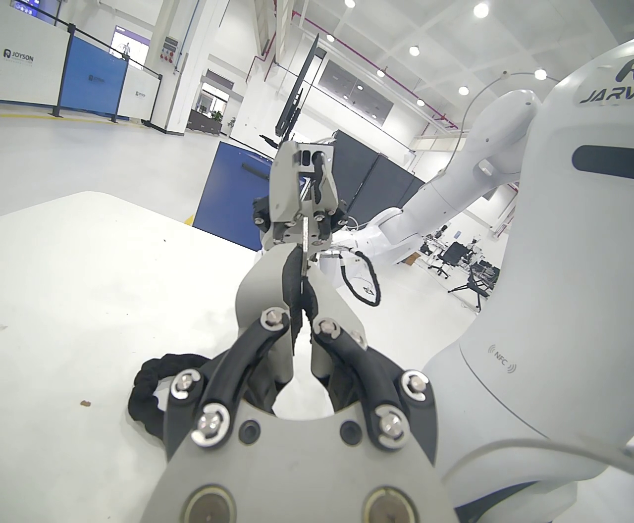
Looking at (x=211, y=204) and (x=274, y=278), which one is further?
(x=211, y=204)

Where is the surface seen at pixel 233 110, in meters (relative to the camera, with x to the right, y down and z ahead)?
(-1.823, -4.100, 6.130)

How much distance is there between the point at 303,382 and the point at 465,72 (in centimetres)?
624.5

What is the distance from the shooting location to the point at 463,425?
0.931 ft

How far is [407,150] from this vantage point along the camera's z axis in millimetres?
6409

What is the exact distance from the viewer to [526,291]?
0.860 ft

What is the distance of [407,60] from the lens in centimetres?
479.1

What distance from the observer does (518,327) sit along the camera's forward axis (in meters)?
0.262

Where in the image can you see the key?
[304,241]

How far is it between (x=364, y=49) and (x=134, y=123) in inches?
212.61

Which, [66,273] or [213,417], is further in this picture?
[66,273]

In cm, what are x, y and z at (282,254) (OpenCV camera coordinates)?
(-1.0, -0.5, 12.1)

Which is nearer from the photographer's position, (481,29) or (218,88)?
(481,29)

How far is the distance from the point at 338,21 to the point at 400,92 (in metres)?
2.265

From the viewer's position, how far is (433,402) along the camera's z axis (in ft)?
0.226

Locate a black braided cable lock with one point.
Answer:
(141, 391)

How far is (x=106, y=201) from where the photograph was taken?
22.22 inches

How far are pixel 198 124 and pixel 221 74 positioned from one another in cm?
139.7

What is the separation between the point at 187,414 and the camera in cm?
6.6
